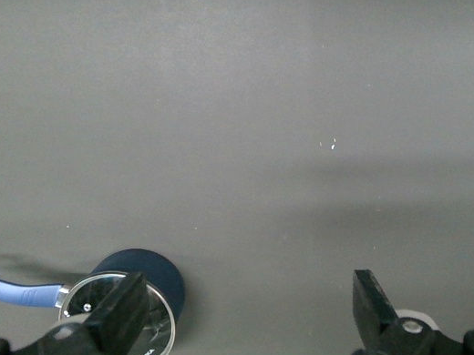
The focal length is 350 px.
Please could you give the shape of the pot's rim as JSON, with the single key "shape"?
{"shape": "round"}
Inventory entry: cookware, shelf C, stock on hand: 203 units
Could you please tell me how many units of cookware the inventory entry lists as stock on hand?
203 units
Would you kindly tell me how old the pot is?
I'm sorry, but the photo doesn't show how old the pot is.
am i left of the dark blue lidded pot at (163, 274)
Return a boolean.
False
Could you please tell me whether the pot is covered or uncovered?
The pot is covered with a lid.
